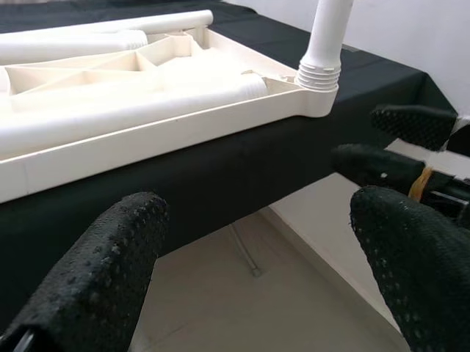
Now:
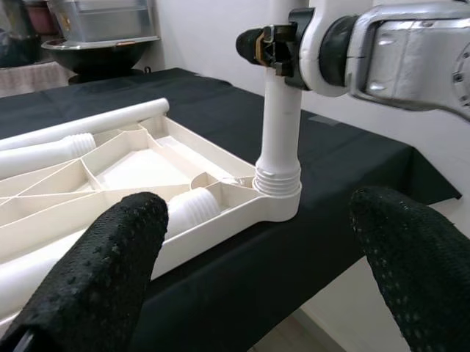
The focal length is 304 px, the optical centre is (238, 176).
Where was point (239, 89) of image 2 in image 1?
[263, 17]
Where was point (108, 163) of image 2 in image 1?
[155, 62]
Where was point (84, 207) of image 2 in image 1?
[147, 87]
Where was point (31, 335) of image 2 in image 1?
on the gripper
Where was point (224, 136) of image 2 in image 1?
hidden
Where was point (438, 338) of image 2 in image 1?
on the gripper
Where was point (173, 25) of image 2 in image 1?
out of view
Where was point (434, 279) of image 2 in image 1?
on the gripper
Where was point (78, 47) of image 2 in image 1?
out of view
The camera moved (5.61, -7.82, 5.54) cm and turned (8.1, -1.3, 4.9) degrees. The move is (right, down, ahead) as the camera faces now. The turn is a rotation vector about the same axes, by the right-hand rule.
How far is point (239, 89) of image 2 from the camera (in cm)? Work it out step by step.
Same point in image 1: (263, 17)
Lens distortion: small
Corrected for the turn = (263, 17) rotated by (-8.1, 1.3, -4.9) degrees = (257, 66)
Shift in y = 66 - 89 = -23 px
Pixels from centre = 66 - 176 = -110 px
Depth = (focal length × move down - pixels from centre × move ahead) / shift = (304 × (-7.82) - (-110) × 5.54) / (-23) = (-2377.28 - (-609.4)) / (-23) = -1767.88 / (-23) = 76.9 cm
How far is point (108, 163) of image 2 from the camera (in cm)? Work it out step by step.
Same point in image 1: (155, 62)
Lens distortion: small
Corrected for the turn = (155, 62) rotated by (-8.1, 1.3, -4.9) degrees = (158, 116)
Shift in x = 158 - 108 = 50 px
Pixels from centre = 158 - 238 = -80 px
Depth = (focal length × move right - pixels from centre × move ahead) / shift = (304 × 5.61 - (-80) × 5.54) / 50 = (1705.44 - (-443.2)) / 50 = 2148.64 / 50 = 43.0 cm
